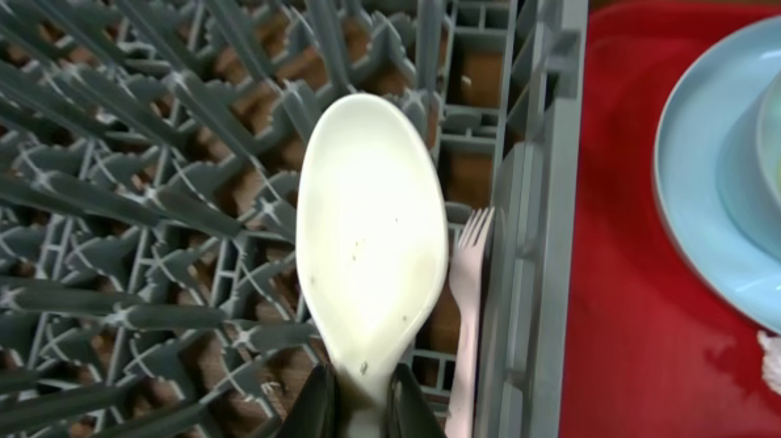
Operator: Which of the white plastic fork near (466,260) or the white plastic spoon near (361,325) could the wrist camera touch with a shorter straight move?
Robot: the white plastic spoon
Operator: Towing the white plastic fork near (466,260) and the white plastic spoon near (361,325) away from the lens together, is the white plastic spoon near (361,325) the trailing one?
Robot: yes
